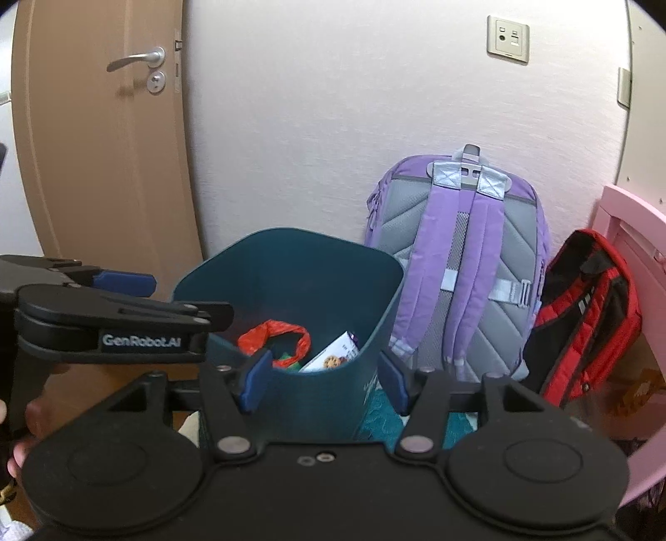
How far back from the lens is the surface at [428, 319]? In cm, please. ~49.7 centimetres
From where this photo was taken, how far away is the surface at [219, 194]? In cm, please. ~76.9 centimetres
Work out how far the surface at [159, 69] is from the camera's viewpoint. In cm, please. ~49.3 centimetres
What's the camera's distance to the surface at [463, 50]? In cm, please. ~41.1 centimetres
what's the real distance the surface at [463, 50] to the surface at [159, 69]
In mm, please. ~636 millimetres
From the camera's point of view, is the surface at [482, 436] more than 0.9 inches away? Yes
